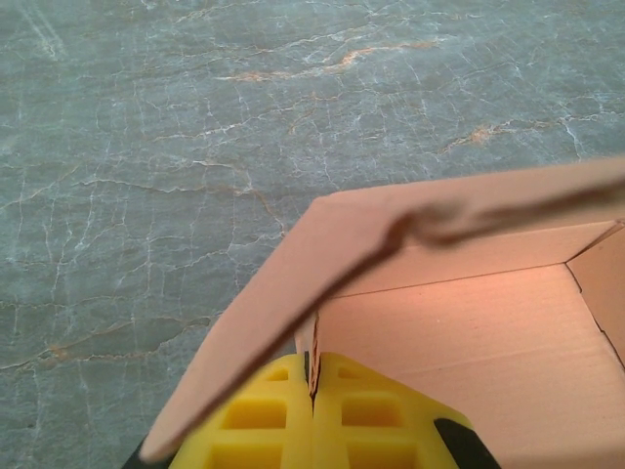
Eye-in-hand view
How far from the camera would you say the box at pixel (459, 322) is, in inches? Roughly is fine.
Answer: 7 inches
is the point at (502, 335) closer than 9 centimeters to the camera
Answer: no
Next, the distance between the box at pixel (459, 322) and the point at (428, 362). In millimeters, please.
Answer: 25 millimeters
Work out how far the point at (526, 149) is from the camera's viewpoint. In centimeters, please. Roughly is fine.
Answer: 25 centimeters
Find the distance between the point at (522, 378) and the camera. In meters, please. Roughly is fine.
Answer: 0.17 meters
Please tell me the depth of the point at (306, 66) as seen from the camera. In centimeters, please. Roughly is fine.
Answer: 28 centimeters
